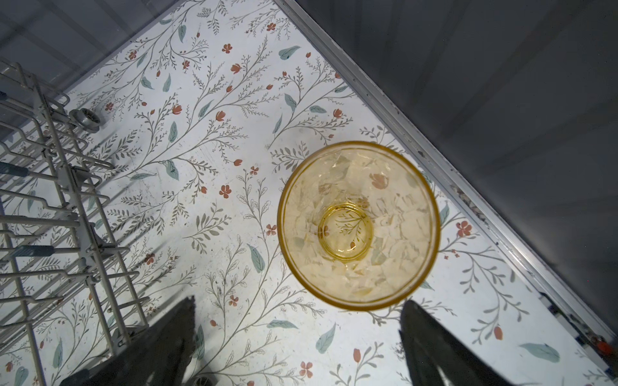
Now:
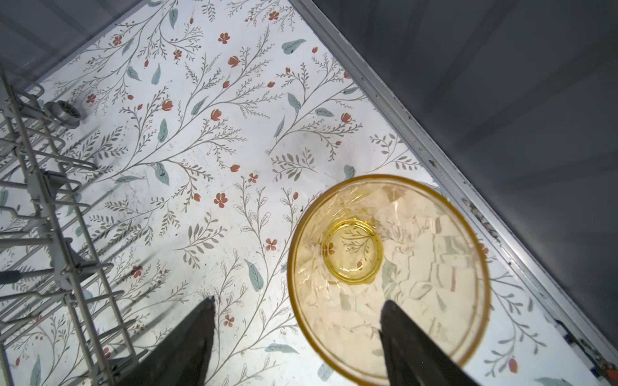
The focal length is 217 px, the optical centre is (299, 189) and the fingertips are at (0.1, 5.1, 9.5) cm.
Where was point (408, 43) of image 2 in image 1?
[391, 44]
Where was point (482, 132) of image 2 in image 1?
[460, 120]
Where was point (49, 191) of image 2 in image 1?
[75, 182]
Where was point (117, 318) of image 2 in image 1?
[134, 299]
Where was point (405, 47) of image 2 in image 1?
[388, 48]
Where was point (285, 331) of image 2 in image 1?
[285, 308]
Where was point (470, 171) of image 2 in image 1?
[455, 159]
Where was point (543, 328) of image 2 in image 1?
[525, 297]
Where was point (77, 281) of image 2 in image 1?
[100, 258]
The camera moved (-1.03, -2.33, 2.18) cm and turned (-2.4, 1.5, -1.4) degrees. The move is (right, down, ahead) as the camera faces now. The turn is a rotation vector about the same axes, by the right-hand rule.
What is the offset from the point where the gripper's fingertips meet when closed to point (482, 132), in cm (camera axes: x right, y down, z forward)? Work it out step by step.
In image 1: (460, 120)
Lens distortion: small
Corrected for the turn = (460, 120) rotated by (2.4, -1.5, 1.4) degrees = (455, 115)
Disparity in x = 455 - 482 = -27 px
Pixels from centre = 455 - 299 = 156 px
Depth = (focal length * move right - pixels from centre * move ahead) / disparity = (217 * (-1.03) - 156 * 2.18) / (-27) = (-223.51 - 340.08) / (-27) = -563.59 / (-27) = 20.9 cm
Right of the camera ≈ 17.7 cm
Down from the camera ≈ -5.1 cm
From the fingertips = (right, down, depth) - fingertips = (17.7, -5.1, 20.9) - (0.1, 5.1, 9.5) = (17.6, -10.2, 11.4) cm
Between the fingers? no
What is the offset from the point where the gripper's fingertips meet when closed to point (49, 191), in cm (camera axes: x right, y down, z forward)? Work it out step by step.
In image 1: (75, 182)
Lens distortion: small
Corrected for the turn = (75, 182) rotated by (2.4, -1.5, 1.4) degrees = (63, 167)
Disparity in y = 167 - 191 = -24 px
Pixels from centre = 167 - 189 = -22 px
Depth = (focal length * move down - pixels from centre * move ahead) / disparity = (217 * (-2.33) - (-22) * 2.18) / (-24) = (-505.61 - (-47.96)) / (-24) = -457.65 / (-24) = 19.1 cm
Right of the camera ≈ -22.2 cm
Down from the camera ≈ 0.2 cm
From the fingertips = (right, down, depth) - fingertips = (-22.2, 0.2, 19.1) - (0.1, 5.1, 9.5) = (-22.3, -4.9, 9.6) cm
Between the fingers? no
